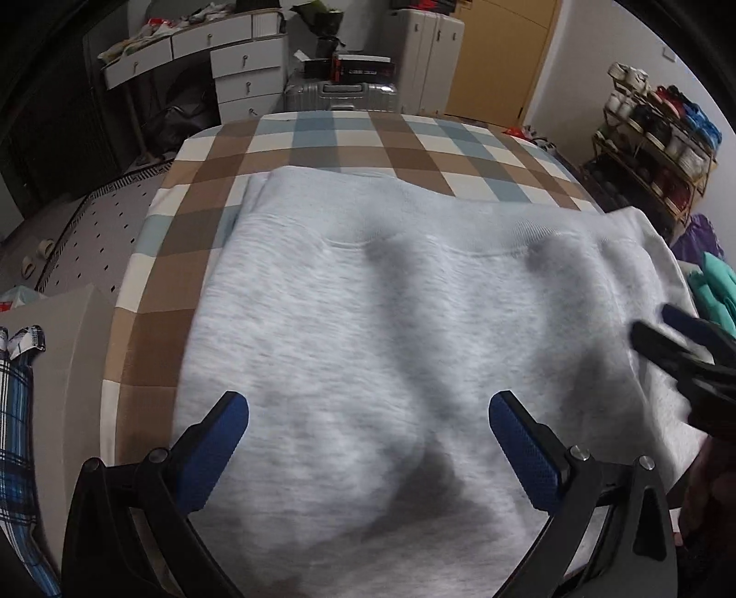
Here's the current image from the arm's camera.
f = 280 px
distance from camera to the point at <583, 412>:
13.0cm
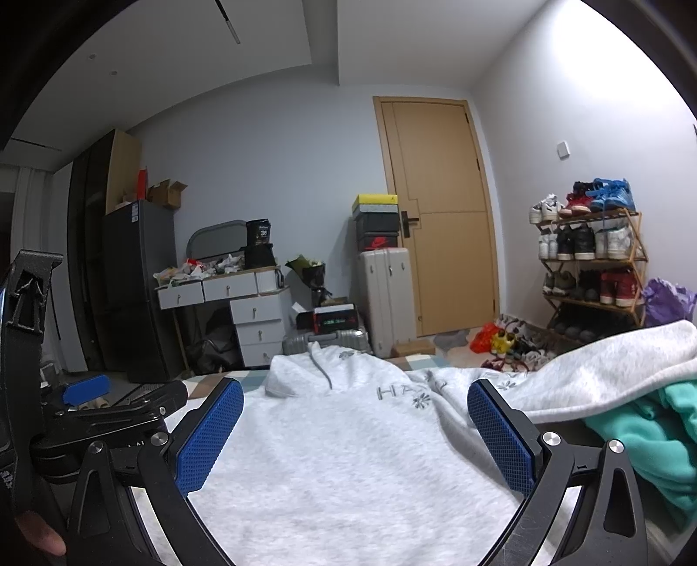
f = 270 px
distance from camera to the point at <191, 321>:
176.9cm
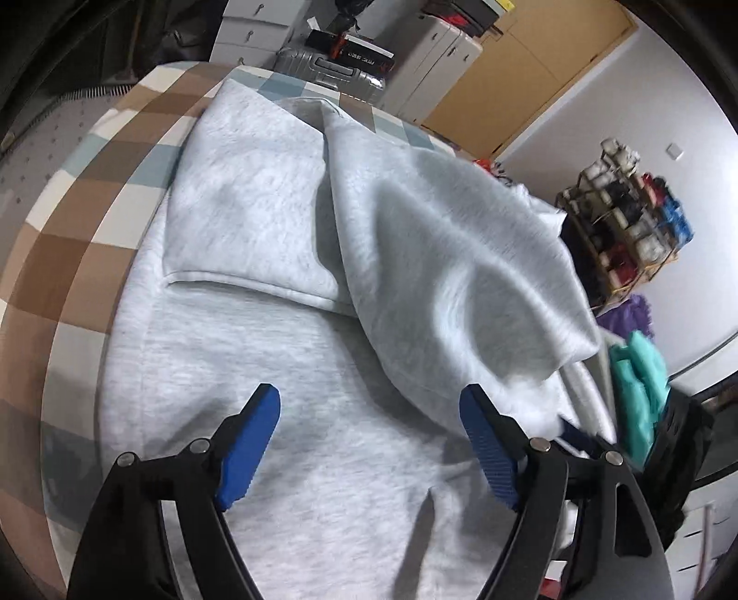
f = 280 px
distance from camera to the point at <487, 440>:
8.1cm
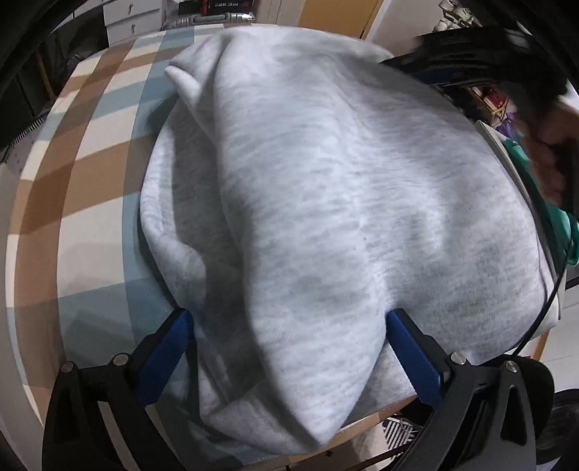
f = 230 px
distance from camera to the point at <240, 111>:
9.1cm
